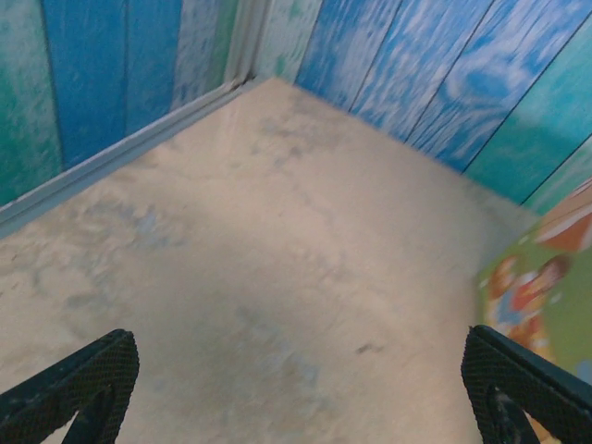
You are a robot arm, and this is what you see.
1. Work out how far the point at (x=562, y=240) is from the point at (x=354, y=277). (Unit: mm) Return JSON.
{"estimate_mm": 160}
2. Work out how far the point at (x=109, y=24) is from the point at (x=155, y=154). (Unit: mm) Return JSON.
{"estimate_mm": 114}
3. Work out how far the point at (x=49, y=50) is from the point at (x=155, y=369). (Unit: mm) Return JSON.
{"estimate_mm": 246}
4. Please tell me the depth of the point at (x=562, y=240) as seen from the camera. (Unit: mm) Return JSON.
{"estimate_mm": 266}
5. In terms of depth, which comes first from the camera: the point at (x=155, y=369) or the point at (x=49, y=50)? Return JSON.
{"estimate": "point at (x=155, y=369)"}
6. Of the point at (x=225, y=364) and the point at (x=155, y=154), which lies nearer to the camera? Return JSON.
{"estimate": "point at (x=225, y=364)"}
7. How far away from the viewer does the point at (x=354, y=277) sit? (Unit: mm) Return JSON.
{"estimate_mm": 315}
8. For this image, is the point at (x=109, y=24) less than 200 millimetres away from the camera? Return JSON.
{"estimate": false}
